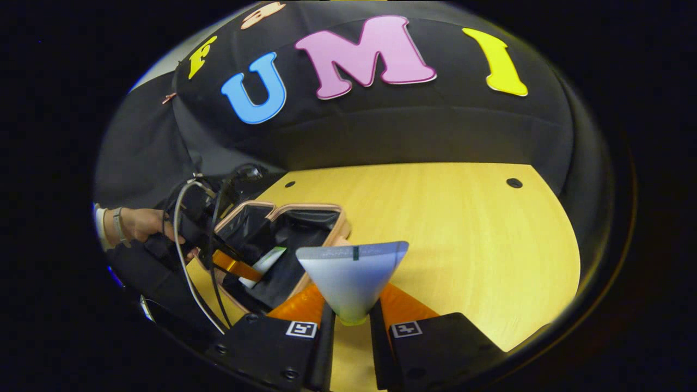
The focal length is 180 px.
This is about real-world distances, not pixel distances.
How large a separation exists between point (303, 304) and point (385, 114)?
531mm

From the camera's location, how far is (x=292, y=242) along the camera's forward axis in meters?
0.423

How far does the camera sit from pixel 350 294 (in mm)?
72

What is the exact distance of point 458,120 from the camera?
0.380 metres

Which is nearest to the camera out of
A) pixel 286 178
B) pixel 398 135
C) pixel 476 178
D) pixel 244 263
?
pixel 244 263

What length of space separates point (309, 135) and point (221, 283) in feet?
1.962

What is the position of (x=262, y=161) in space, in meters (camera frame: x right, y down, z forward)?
(-0.443, -0.224, 0.779)

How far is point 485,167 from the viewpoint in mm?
444

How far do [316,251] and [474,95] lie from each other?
0.550 meters

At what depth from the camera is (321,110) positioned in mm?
491

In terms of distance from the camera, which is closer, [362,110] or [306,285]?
[306,285]

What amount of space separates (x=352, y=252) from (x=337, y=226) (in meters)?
0.277

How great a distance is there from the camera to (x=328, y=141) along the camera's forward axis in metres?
0.597

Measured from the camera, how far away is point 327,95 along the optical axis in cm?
43.5

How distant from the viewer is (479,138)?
394mm

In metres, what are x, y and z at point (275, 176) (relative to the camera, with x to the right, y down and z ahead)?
(-0.403, -0.146, 0.871)

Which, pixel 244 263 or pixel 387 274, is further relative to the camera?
pixel 244 263
